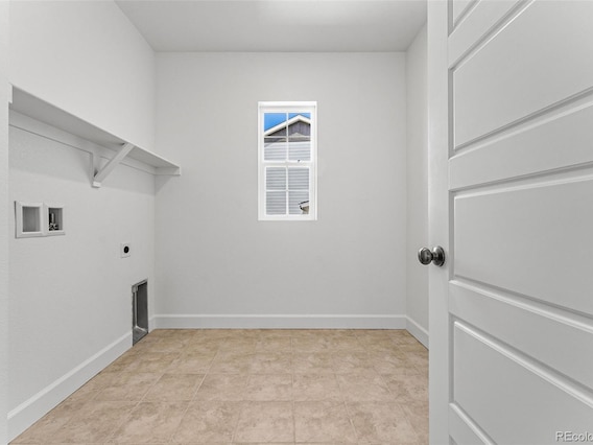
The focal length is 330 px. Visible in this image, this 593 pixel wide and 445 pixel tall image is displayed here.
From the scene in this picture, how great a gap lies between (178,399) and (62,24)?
2.43 meters

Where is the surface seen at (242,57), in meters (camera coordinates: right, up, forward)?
(-0.56, 1.69, 3.35)

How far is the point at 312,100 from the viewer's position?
340 centimetres

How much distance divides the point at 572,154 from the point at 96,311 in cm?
272

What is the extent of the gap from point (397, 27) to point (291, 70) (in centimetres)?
106

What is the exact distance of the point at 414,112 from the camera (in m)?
3.17

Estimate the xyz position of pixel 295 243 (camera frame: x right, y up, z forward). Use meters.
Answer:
(-0.01, -0.22, 3.40)

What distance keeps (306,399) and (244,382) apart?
46 centimetres

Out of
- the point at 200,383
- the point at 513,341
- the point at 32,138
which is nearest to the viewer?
the point at 513,341

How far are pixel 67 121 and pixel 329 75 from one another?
8.05 ft

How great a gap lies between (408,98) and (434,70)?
8.30 feet

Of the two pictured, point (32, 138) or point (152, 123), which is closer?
point (32, 138)

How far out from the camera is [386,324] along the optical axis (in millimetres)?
3374

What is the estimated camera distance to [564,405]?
1.83 ft

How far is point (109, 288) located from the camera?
2.50m

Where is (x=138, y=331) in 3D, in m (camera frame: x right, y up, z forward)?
(-1.51, -1.04, 3.09)

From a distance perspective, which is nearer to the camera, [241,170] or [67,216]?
[67,216]

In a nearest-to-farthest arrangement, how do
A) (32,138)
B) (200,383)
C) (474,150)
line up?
(474,150), (32,138), (200,383)

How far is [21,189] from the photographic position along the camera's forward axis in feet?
5.52

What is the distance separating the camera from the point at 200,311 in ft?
11.0

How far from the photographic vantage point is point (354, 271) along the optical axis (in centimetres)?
340

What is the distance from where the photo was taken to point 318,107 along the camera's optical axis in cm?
339
